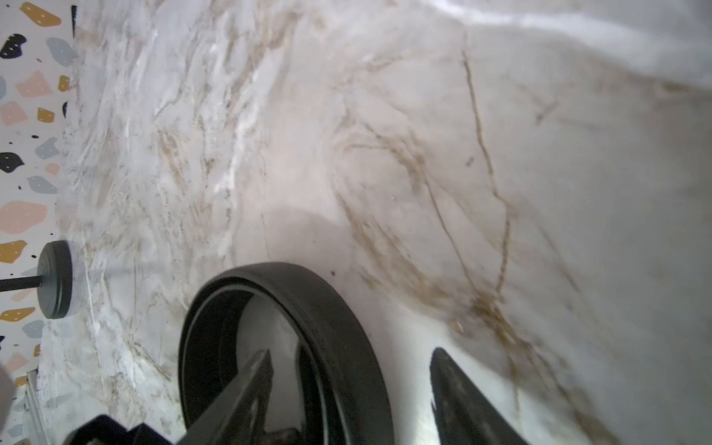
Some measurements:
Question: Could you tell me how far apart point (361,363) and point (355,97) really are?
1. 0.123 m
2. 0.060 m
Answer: 1

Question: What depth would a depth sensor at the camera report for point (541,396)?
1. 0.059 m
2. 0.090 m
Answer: 2

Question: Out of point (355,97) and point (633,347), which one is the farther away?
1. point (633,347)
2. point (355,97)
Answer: 2

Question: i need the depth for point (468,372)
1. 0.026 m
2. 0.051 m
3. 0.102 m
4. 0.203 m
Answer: 3

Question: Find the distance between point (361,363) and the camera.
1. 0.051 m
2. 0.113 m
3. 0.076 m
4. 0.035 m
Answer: 2

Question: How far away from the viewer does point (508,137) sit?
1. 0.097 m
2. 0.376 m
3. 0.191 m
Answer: 1

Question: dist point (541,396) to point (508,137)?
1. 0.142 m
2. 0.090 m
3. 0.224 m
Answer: 2

